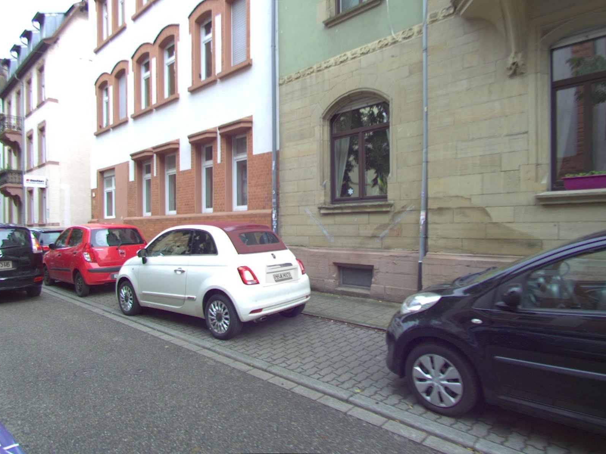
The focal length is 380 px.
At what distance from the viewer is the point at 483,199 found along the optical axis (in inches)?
219

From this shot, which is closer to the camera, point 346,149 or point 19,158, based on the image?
point 346,149

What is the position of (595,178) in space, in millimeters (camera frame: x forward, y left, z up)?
(4816, -3540, 571)

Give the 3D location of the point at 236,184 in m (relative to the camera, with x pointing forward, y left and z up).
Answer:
(9.90, 1.77, 1.09)

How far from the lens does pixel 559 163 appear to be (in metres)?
5.21

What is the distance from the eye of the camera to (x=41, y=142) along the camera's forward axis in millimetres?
21402

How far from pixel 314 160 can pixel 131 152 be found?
8.58 m

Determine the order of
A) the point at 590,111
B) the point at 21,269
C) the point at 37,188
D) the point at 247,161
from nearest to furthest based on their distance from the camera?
1. the point at 590,111
2. the point at 21,269
3. the point at 247,161
4. the point at 37,188

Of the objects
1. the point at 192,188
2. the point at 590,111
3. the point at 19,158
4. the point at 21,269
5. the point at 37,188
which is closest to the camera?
the point at 590,111

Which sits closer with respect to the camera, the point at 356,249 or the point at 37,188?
the point at 356,249

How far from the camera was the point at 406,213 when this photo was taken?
6.54 metres

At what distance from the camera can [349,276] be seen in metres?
7.44

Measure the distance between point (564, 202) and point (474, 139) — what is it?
4.65ft

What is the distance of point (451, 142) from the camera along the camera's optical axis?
5.89 meters

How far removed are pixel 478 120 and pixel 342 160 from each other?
10.1 ft

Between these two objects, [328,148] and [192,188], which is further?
[192,188]

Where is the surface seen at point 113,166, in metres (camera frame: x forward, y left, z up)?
(14.39, 7.45, 2.32)

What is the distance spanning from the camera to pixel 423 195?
637 cm

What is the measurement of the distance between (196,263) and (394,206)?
355 centimetres

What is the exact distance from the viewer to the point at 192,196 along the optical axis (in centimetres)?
1079

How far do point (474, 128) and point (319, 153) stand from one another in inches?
118

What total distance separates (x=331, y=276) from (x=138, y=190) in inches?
349

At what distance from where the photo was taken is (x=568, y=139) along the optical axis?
544cm
